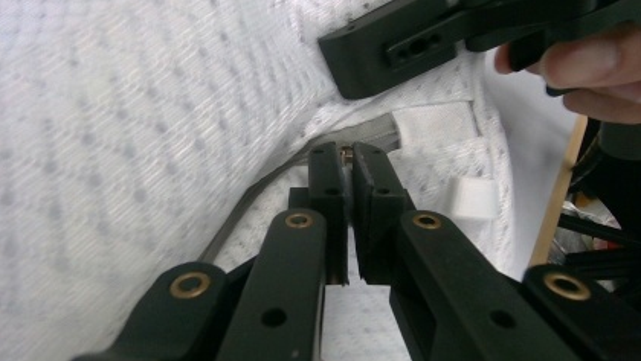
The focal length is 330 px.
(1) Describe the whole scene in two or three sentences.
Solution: A white, textured mesh fabric item fills most of the view, with a grey zipper strip running along it. The black jaws of the gripper come up from the bottom and are at the end of the zipper. Another black gripper arm comes in from the upper right beside a person's fingers, and a table edge shows on the right.
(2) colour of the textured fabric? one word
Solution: White
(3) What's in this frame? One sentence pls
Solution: A black gripper is reaching over a white mesh fabric item with a grey zipper, with a second black gripper and someone's fingers at the upper right.
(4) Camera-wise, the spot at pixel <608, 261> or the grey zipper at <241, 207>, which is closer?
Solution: the grey zipper at <241, 207>
